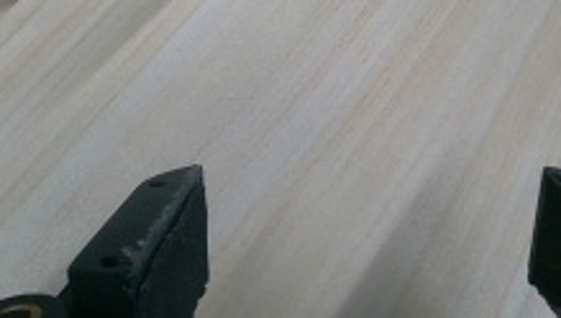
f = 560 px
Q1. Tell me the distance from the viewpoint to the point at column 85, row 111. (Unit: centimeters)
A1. ~13.9 cm.

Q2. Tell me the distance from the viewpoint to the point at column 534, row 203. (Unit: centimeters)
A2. ~13.5 cm.

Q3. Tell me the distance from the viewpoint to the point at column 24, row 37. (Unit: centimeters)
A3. ~14.6 cm.

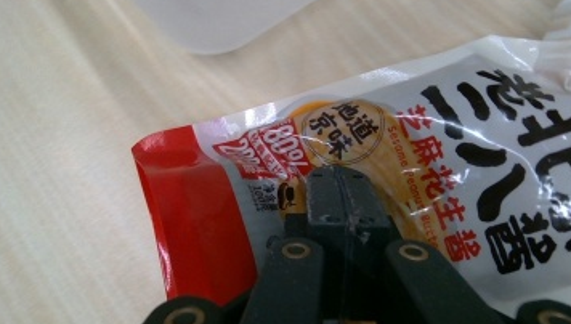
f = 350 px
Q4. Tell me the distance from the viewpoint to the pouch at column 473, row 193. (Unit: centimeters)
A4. ~8.7 cm.

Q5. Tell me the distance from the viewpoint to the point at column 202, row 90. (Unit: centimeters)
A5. ~12.6 cm.

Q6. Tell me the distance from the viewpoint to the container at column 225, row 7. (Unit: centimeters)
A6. ~13.3 cm.

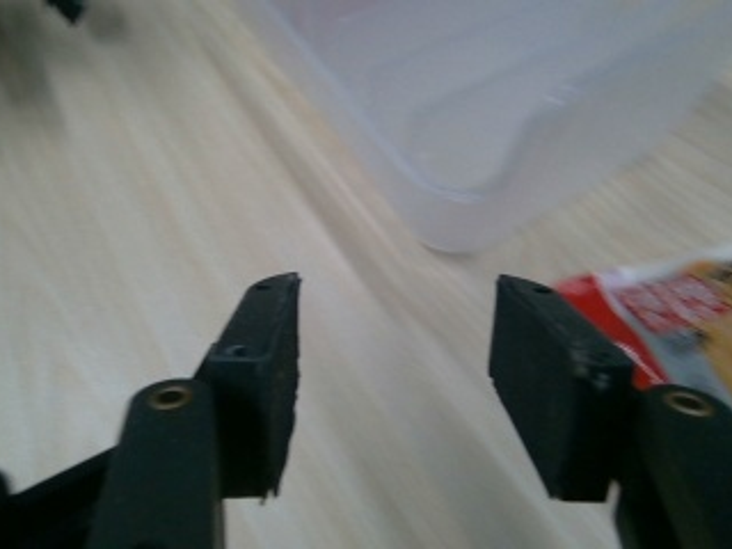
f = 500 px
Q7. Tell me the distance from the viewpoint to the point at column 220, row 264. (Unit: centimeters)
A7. ~20.8 cm.

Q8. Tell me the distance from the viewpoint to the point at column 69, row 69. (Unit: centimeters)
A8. ~27.2 cm.

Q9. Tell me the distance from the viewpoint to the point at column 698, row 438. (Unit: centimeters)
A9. ~6.2 cm.

